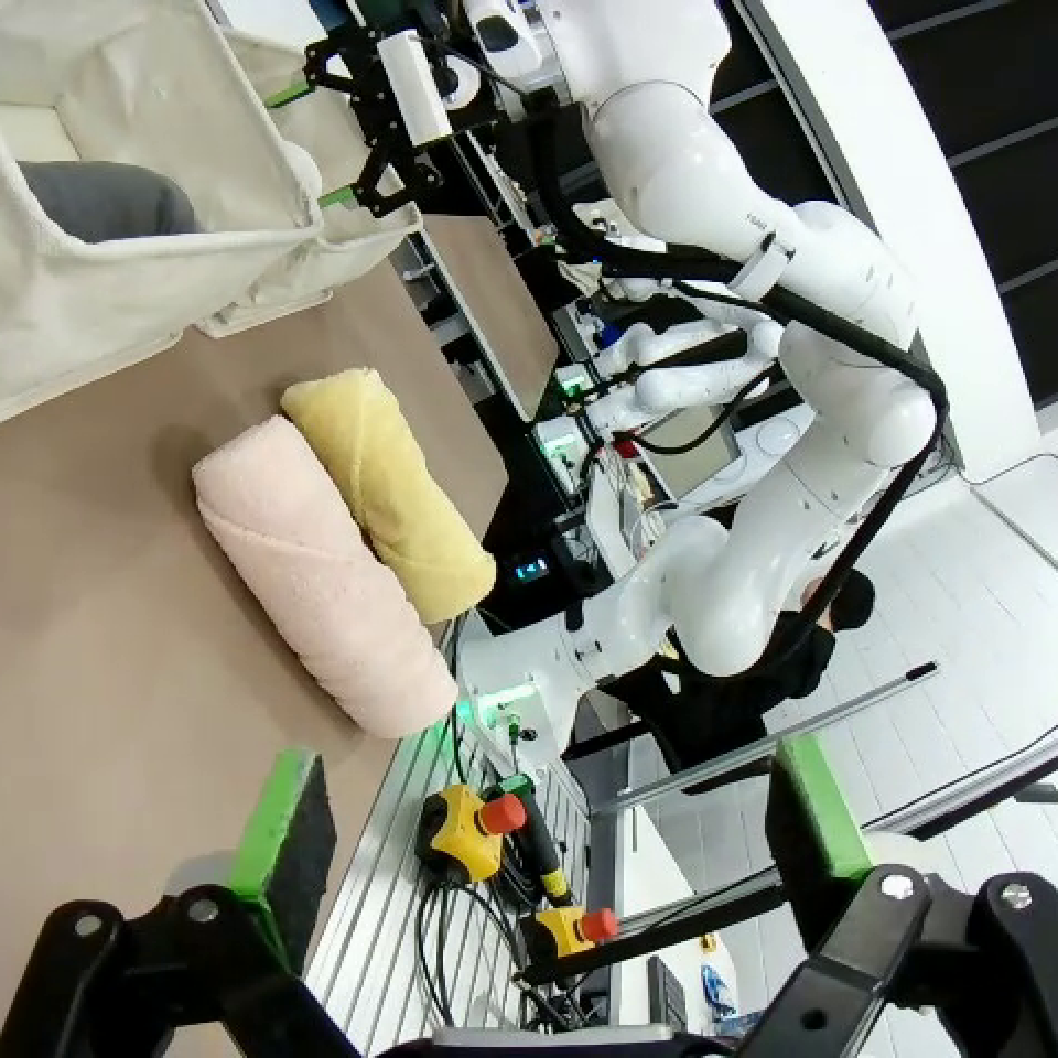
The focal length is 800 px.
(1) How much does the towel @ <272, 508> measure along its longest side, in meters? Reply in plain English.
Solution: In the real world, the longest dimension of the towel @ <272, 508> is about 0.209 meters.
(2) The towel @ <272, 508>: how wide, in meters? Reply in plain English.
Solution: The real width of the towel @ <272, 508> is roughly 0.072 meters.
